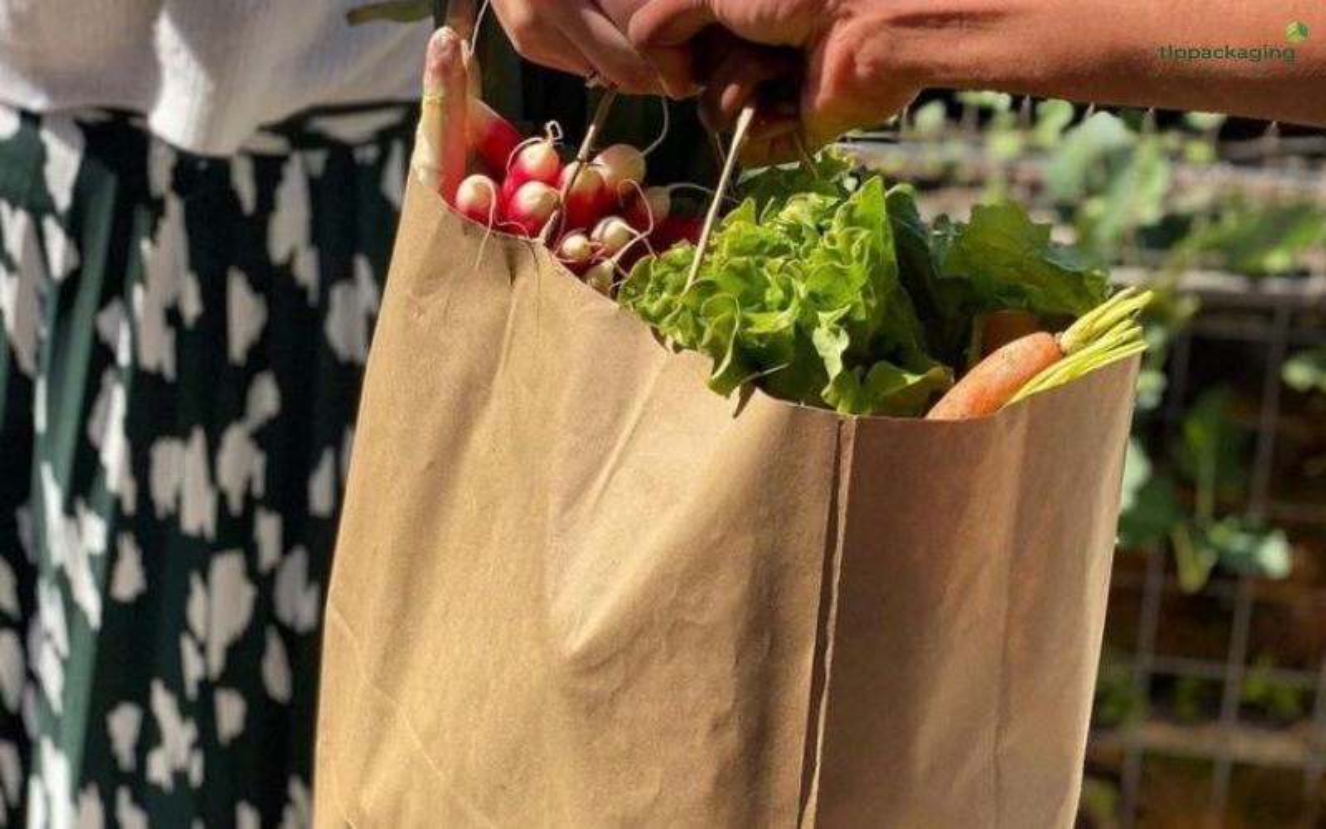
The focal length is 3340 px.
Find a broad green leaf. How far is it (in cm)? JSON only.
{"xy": [1013, 267], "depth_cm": 166.1}
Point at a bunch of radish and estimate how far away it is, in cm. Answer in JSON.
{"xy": [587, 193], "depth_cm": 173.3}
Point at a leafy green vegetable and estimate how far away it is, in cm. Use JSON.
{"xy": [852, 287], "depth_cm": 157.7}
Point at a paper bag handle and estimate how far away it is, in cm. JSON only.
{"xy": [721, 189], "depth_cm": 159.2}
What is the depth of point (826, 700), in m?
1.57
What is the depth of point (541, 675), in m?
1.65
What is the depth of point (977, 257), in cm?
166.6
